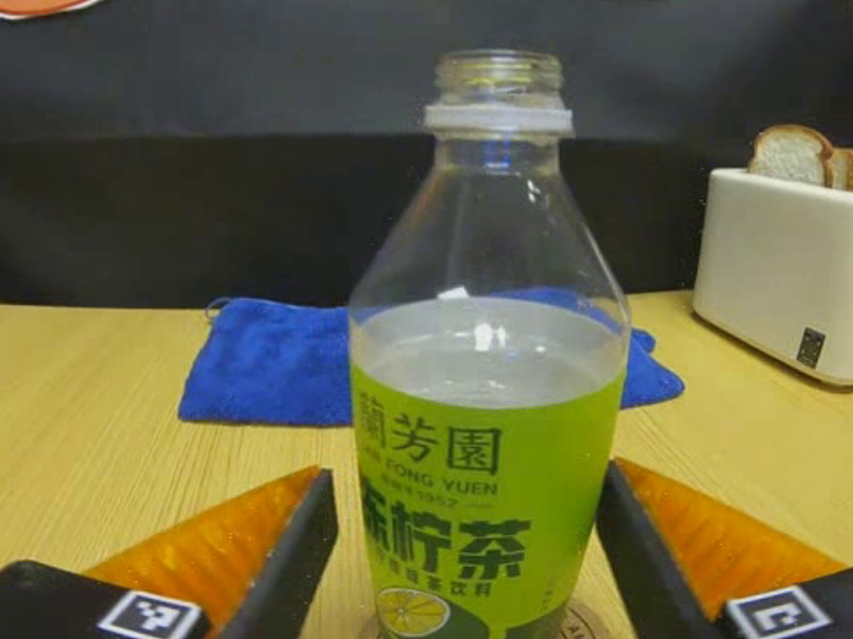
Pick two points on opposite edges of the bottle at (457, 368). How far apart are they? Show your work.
True size ≈ 5.5 cm
Opposite edges: (352, 368), (624, 368)
Size in the image = 624 − 352 = 272 px
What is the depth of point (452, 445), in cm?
9.9
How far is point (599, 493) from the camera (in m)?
0.124
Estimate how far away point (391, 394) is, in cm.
10.3
